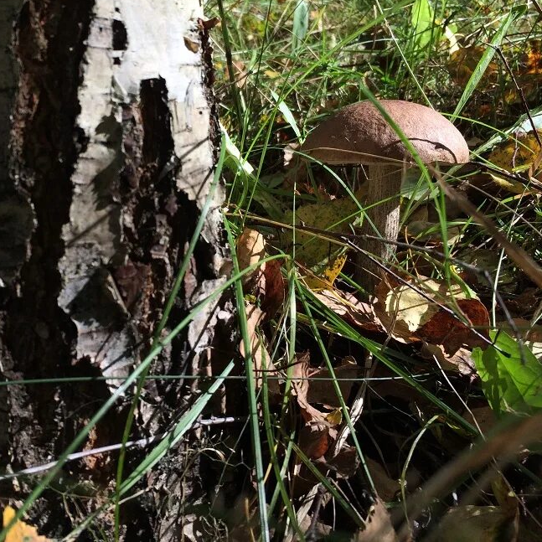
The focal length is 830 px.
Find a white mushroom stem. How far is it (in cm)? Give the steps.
Location: (379, 223)
Opposite edges: (368, 291), (389, 164)
Span in pixels = √((389 − 368)² + (291 − 164)²) = 129 px
Actual span ≈ 8.3 cm
Distance from the camera = focal length × actual span / span in pixels = 830 × 8.3 / 129 = 53.4 cm
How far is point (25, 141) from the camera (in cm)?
35.2
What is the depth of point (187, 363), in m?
0.387
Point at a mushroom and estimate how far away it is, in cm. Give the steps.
Location: (384, 163)
Opposite edges: (363, 287), (395, 100)
Span in pixels = √((395 − 363)² + (287 − 100)²) = 190 px
Actual span ≈ 11.5 cm
Distance from the camera = focal length × actual span / span in pixels = 830 × 11.5 / 190 = 50.2 cm
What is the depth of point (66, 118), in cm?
35.2
